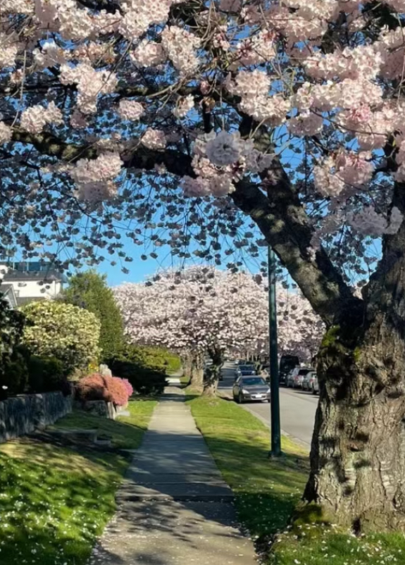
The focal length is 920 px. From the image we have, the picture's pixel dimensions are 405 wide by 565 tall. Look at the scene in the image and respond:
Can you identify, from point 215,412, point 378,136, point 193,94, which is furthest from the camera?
point 215,412

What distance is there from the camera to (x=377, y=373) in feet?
30.3

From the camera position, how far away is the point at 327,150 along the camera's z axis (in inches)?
324

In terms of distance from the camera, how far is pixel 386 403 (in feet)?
30.3

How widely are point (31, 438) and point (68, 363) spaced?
11.7 metres

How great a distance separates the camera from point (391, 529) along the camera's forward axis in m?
9.16

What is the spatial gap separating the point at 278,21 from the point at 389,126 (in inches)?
49.5

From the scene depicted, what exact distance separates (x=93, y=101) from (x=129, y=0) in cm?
91

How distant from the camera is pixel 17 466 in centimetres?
1367

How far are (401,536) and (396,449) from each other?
0.82 meters

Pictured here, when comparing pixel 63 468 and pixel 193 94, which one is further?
pixel 63 468

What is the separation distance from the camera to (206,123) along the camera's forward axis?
31.8 feet

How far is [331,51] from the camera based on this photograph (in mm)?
8253

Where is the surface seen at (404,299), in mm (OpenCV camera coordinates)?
(2056, 163, 9490)

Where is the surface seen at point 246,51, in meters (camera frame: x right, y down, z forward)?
(0.36, -1.92, 7.65)

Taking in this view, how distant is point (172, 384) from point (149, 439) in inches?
2042

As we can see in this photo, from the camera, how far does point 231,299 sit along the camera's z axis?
5154 centimetres

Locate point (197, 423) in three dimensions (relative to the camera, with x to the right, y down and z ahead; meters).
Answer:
(-0.16, 4.39, 29.18)

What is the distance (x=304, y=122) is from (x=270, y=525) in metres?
5.30

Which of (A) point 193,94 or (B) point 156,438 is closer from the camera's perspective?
(A) point 193,94

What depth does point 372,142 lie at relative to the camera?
287 inches

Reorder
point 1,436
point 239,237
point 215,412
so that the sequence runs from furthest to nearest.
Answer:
point 215,412
point 1,436
point 239,237

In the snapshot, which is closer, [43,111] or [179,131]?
[43,111]
